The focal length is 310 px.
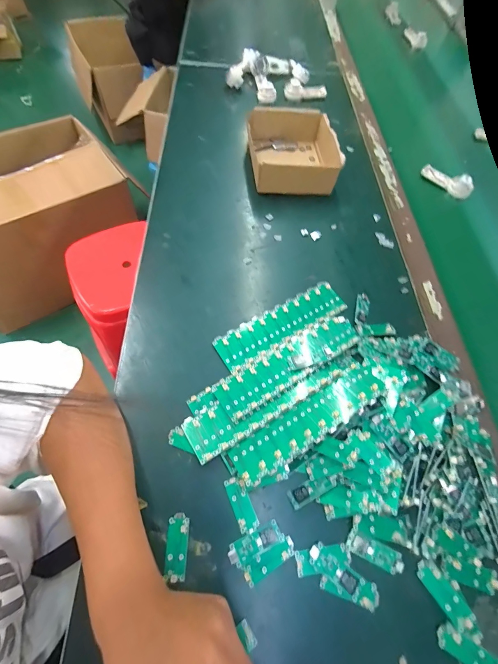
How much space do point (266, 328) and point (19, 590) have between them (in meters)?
0.332

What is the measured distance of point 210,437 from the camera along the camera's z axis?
12.75 inches

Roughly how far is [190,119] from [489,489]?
75.5cm

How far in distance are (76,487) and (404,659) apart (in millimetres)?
309

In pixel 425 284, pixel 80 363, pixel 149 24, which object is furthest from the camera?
pixel 149 24

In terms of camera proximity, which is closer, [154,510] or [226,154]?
[154,510]

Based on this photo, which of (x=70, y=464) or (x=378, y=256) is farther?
(x=378, y=256)

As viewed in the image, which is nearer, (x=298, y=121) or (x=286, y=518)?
(x=286, y=518)

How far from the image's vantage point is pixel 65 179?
98.1 centimetres

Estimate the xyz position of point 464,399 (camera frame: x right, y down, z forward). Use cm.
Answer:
(24.6, 7.7, 35.5)

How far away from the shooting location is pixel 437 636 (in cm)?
26.6

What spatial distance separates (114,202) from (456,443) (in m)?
1.067

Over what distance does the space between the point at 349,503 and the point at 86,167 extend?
1.168m

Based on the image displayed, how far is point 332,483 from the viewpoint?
0.309 metres

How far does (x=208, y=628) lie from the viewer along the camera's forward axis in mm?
203

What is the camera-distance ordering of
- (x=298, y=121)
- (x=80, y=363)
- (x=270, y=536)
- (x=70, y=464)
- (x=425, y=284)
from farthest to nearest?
(x=298, y=121) > (x=425, y=284) > (x=80, y=363) > (x=270, y=536) > (x=70, y=464)

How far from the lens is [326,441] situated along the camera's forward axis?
0.320 metres

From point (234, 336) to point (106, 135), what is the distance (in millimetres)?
1908

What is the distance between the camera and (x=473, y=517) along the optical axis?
0.298 meters

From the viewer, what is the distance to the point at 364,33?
0.986m

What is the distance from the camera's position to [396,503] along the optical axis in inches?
11.92

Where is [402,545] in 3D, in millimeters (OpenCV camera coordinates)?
(141, 197, 285)

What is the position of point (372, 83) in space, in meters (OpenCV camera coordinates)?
(0.406, -0.814, 1.016)
